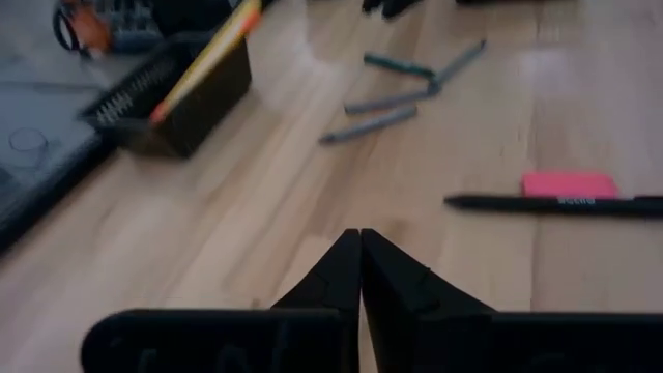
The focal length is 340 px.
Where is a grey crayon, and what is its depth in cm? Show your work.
Location: (397, 115)
Edges: (321, 143), (416, 109)
Size in the image = √((416 - 321)² + (143 - 109)²) = 101 px
True size ≈ 8.7 cm
Depth = focal length · true size / size in the image = 340 · 8.7 / 101 = 29.3 cm
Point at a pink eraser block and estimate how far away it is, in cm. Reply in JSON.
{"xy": [557, 184], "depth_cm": 20.5}
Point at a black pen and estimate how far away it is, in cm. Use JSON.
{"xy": [643, 206], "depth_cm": 18.3}
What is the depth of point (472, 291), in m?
0.180
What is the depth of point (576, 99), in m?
0.259
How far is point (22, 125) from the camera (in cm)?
254.9
